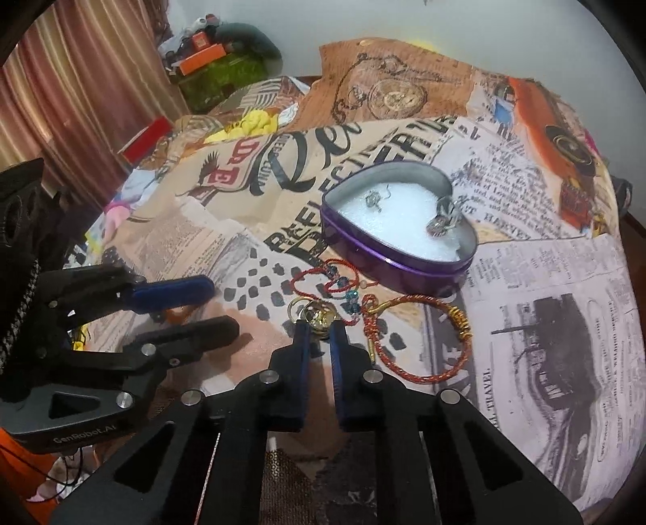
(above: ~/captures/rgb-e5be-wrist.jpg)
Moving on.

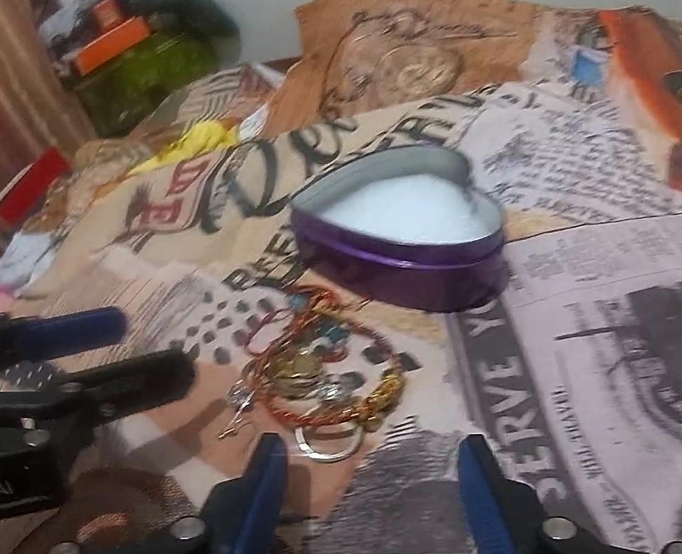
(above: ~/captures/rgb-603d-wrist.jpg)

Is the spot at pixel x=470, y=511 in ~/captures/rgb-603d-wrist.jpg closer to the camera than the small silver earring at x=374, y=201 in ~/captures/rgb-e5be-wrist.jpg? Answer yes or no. Yes
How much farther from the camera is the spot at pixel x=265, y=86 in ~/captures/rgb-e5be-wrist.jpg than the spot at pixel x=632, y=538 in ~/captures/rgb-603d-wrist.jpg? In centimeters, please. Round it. 76cm
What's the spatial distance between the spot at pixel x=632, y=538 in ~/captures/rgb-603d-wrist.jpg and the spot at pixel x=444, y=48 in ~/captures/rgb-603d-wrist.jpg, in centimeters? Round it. 61cm
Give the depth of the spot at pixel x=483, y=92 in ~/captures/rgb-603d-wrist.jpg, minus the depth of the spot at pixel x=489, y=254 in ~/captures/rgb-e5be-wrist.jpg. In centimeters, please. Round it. 21cm
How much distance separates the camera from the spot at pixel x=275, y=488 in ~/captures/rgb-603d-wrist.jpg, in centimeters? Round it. 10cm
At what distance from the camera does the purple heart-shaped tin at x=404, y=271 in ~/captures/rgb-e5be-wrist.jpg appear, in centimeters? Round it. 13cm
